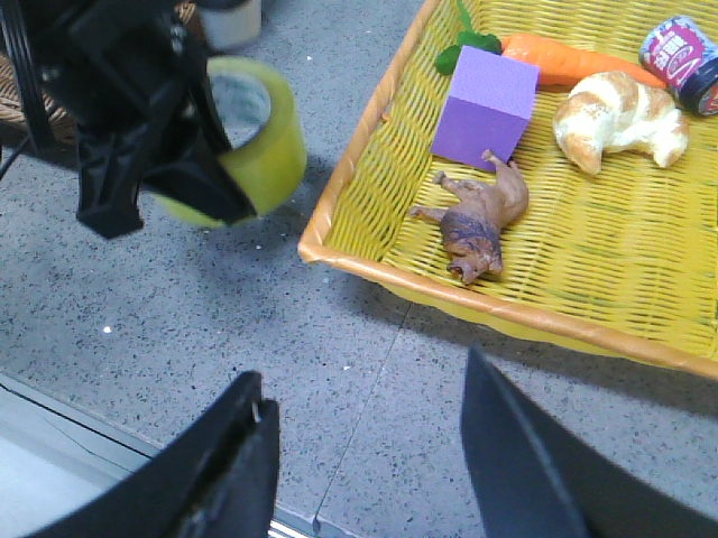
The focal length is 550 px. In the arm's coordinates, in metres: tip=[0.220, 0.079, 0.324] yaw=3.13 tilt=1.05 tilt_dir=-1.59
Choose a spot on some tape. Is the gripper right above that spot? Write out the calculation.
Tape: pixel (265, 163)
Where the gripper would land: below the picture
Error right in the picture ~ -0.058 m
Error up in the picture ~ 0.205 m
Picture right, in the arm's axes = (cos(yaw), sin(yaw)) = (cos(3.13), sin(3.13)) = (-1.000, 0.012)
Picture up, in the arm's axes = (-sin(yaw), cos(yaw)) = (-0.012, -1.000)
Move = error right * picture right + error up * picture up = -0.058 * (-1.000, 0.012) + 0.205 * (-0.012, -1.000) = (0.056, -0.206) m
Goal = tip + move = (0.220, 0.079) + (0.056, -0.206) = (0.276, -0.127) m
Distance to move = sqrt(0.056**2 + (-0.206)**2) = 0.213 m
Lined up (within 0.02 m)? 0.213 >= 0.02, so no
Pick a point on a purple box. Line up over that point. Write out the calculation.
Purple box: pixel (487, 111)
Where the gripper would land: below the picture
Error right in the picture ~ 0.089 m
Error up in the picture ~ 0.274 m
Picture right, in the arm's axes = (cos(yaw), sin(yaw)) = (cos(3.13), sin(3.13)) = (-1.000, 0.012)
Picture up, in the arm's axes = (-sin(yaw), cos(yaw)) = (-0.012, -1.000)
Move = error right * picture right + error up * picture up = 0.089 * (-1.000, 0.012) + 0.274 * (-0.012, -1.000) = (-0.092, -0.273) m
Goal = tip + move = (0.220, 0.079) + (-0.092, -0.273) = (0.128, -0.194) m
Distance to move = sqrt((-0.092)**2 + (-0.273)**2) = 0.288 m
Lined up already (within 0.02 m)? 0.288 >= 0.02, so no
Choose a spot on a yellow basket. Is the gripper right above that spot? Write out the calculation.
Yellow basket: pixel (609, 275)
Where the gripper would land: below the picture
Error right in the picture ~ 0.165 m
Error up in the picture ~ 0.177 m
Picture right, in the arm's axes = (cos(yaw), sin(yaw)) = (cos(3.13), sin(3.13)) = (-1.000, 0.012)
Picture up, in the arm's axes = (-sin(yaw), cos(yaw)) = (-0.012, -1.000)
Move = error right * picture right + error up * picture up = 0.165 * (-1.000, 0.012) + 0.177 * (-0.012, -1.000) = (-0.167, -0.175) m
Goal = tip + move = (0.220, 0.079) + (-0.167, -0.175) = (0.053, -0.096) m
Distance to move = sqrt((-0.167)**2 + (-0.175)**2) = 0.242 m
Lined up (within 0.02 m)? 0.242 >= 0.02, so no
